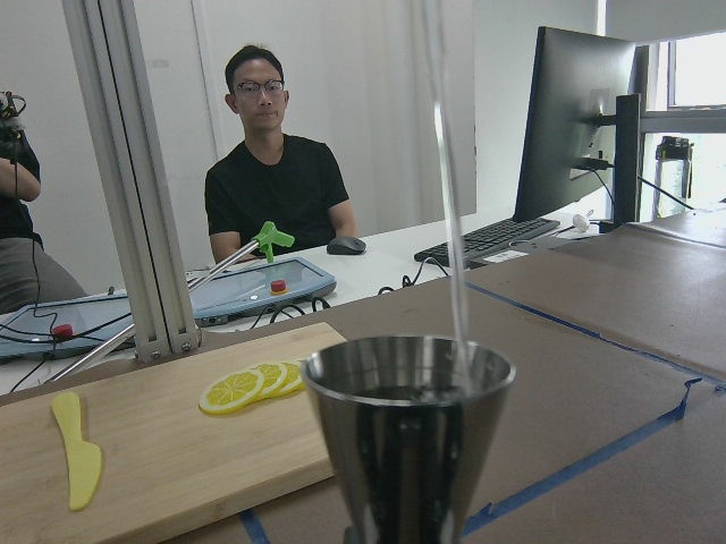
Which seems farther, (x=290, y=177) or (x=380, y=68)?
(x=380, y=68)

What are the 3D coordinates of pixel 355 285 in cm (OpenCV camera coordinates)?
(-1.7, 2.1, 111.1)

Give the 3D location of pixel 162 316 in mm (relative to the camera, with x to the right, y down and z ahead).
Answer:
(-219, 46, 576)

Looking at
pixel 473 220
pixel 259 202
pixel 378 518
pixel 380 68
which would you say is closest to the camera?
pixel 378 518

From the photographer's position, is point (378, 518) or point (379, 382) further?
point (379, 382)

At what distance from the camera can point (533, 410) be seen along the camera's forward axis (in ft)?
1.450

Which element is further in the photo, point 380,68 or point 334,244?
point 380,68

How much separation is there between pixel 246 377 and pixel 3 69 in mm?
2177

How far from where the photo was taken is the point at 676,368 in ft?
1.594

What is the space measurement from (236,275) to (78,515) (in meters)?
0.823

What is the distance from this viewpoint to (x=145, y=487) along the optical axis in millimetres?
361

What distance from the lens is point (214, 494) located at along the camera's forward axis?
350 millimetres

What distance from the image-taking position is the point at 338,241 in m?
1.359

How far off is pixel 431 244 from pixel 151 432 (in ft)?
3.362

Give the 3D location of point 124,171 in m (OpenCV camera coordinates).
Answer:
(-0.239, -0.103, 0.526)

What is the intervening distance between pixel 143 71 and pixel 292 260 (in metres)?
0.718

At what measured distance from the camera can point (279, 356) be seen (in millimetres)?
541

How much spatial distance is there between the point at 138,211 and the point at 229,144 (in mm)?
2045

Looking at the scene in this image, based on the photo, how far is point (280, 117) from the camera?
1680 millimetres

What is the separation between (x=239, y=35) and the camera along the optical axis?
7.847 ft

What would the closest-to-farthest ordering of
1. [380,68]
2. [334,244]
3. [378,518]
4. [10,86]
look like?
[378,518] → [334,244] → [10,86] → [380,68]

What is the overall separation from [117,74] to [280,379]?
1.085 feet

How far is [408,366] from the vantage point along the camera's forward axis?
0.152 meters
